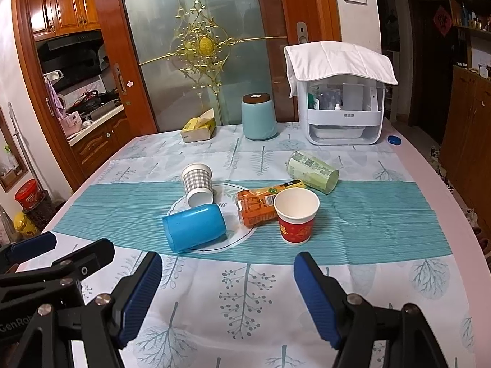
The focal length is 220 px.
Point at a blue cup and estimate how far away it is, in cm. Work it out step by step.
Location: (200, 225)
Edges: (166, 236), (223, 219)
Apparent span = sqrt((223 - 166)^2 + (236 - 219)^2) = 59 px
Physical span ≈ 10.0 cm
Distance from the camera = focal length * physical span / apparent span = 220 * 10.0 / 59 = 37.3 cm
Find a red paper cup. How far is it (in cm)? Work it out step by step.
Location: (296, 205)
Edges: (285, 241), (301, 187)
Apparent span = sqrt((301 - 285)^2 + (241 - 187)^2) = 56 px
Physical span ≈ 9.1 cm
Distance from the camera = focal length * physical span / apparent span = 220 * 9.1 / 56 = 35.8 cm
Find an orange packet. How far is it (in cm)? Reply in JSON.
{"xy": [256, 207], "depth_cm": 36.7}
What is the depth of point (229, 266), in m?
0.34
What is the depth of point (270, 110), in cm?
62.4
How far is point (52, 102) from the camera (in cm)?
98.8
